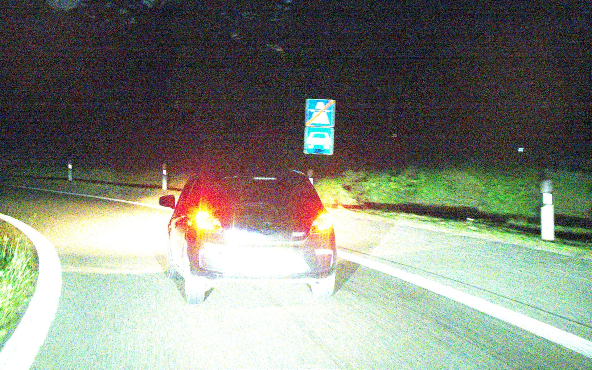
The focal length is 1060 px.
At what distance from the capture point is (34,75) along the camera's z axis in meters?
77.7

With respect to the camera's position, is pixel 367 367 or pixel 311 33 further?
pixel 311 33

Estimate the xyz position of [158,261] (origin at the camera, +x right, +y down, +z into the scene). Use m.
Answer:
(-2.10, 1.23, 16.29)

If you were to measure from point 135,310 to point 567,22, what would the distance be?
22.4 meters

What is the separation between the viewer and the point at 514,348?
8.52m

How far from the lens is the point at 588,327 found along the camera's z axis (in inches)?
379

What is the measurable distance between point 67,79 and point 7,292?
2756 inches

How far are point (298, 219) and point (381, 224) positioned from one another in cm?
1291

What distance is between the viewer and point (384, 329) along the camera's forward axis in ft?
31.3

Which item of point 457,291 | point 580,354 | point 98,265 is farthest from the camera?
point 98,265

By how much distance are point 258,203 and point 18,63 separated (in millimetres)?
69998

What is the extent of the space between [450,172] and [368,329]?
31799mm

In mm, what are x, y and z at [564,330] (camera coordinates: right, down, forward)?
(2412, 1327, 9427)

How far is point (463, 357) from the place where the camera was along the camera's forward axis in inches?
324

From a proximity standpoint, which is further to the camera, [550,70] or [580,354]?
[550,70]

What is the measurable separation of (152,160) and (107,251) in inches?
1766

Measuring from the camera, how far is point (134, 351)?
28.9 ft

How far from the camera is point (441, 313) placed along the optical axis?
10529mm

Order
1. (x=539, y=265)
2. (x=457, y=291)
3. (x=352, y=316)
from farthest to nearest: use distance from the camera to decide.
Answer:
(x=539, y=265), (x=457, y=291), (x=352, y=316)

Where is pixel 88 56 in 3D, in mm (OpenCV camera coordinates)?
(-15324, -9264, 78745)

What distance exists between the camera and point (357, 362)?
26.6 feet

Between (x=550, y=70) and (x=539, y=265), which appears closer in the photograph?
(x=539, y=265)

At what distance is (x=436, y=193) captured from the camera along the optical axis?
40.7 metres
